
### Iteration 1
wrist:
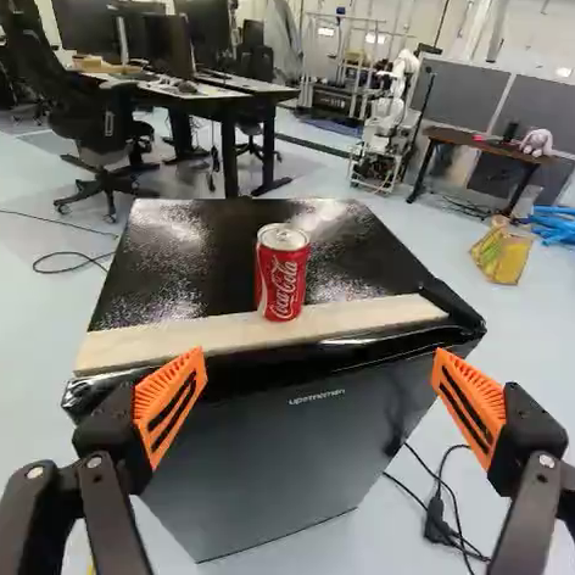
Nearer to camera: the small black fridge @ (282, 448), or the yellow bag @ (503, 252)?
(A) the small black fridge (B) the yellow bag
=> (A)

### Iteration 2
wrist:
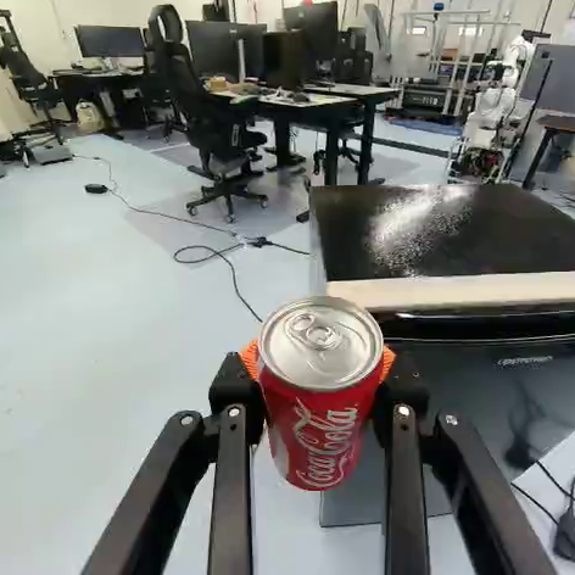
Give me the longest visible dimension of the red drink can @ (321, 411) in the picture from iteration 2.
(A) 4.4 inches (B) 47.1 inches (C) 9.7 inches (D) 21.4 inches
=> (A)
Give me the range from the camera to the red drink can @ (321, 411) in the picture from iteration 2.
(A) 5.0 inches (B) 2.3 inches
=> (A)
